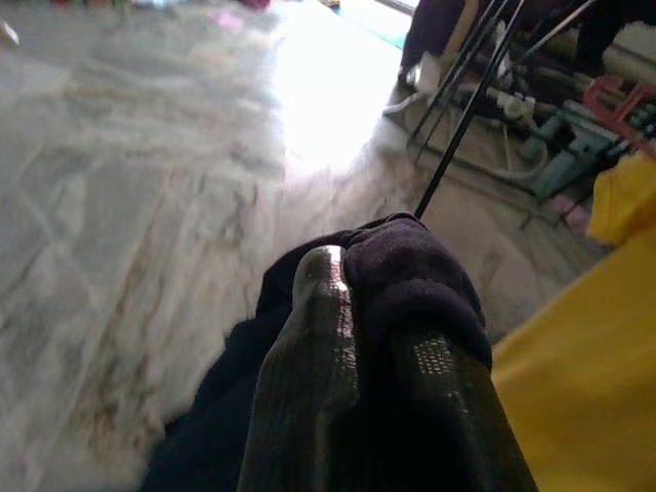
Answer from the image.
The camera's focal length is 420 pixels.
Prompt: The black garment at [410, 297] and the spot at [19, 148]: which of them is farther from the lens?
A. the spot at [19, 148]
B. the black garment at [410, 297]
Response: A

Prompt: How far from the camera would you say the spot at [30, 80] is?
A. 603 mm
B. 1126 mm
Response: B

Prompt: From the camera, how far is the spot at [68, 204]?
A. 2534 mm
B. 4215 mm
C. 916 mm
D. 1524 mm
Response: C

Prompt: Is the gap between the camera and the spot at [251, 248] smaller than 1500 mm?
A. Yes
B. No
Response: A

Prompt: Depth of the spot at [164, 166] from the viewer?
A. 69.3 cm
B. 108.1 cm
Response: B

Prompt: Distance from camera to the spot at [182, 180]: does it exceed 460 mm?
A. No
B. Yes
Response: B

